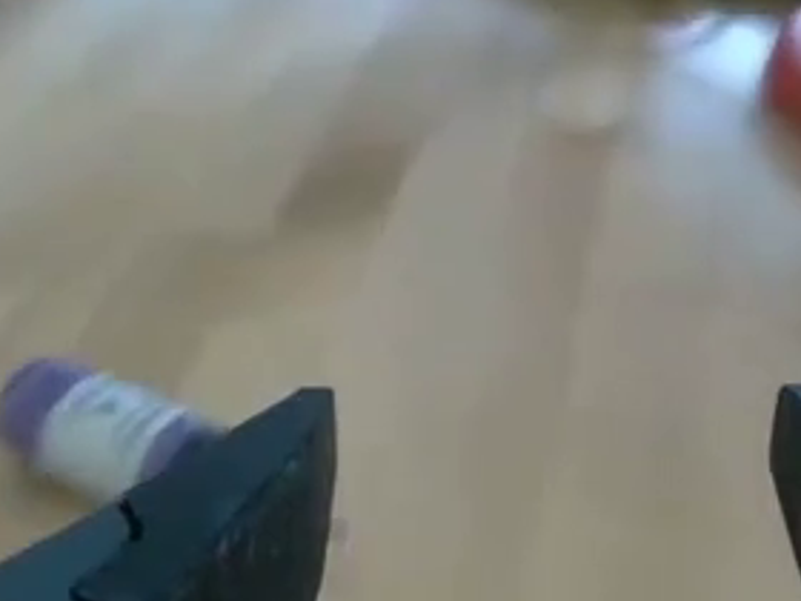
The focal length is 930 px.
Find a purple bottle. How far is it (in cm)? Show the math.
Location: (87, 424)
Endpoints: (72, 489), (126, 381)
Size in pixels = √((126 − 72)² + (489 − 381)²) = 121 px
Real size ≈ 3.7 cm
Depth = focal length × real size ÷ size in pixels = 930 × 3.7 ÷ 121 = 28.4 cm
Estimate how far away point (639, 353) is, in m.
0.367
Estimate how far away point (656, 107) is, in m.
0.496
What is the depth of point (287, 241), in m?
0.407
